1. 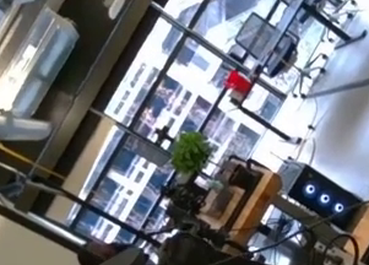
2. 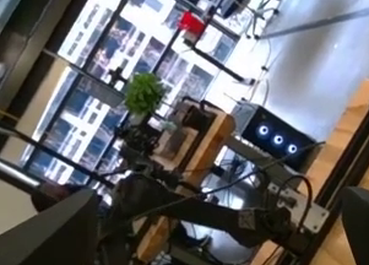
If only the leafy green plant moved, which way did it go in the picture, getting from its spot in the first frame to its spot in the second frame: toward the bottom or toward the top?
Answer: Toward the top
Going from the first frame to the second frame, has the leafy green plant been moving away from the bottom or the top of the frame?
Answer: The bottom
